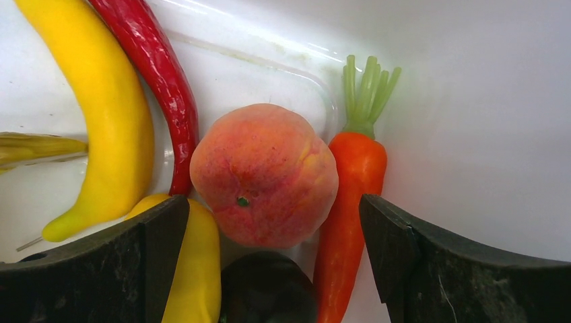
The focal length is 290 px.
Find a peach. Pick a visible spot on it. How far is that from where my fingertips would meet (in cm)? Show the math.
Where the fingertips would meet: pixel (274, 199), depth ≈ 14.9 cm
Peach: pixel (264, 177), depth ≈ 13.4 cm
Forward = object depth - fingertip depth = 13.4 - 14.9 = -1.5 cm
Right of the fingertips ≈ -0.4 cm
Down from the fingertips ≈ -1.2 cm
Straight-line distance = √(forward² + right² + down²) = √((-1.5)² + (-0.4)² + (-1.2)²) = 2.0 cm
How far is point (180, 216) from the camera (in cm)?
13.5
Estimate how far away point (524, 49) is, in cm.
11.3
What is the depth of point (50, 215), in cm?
17.7
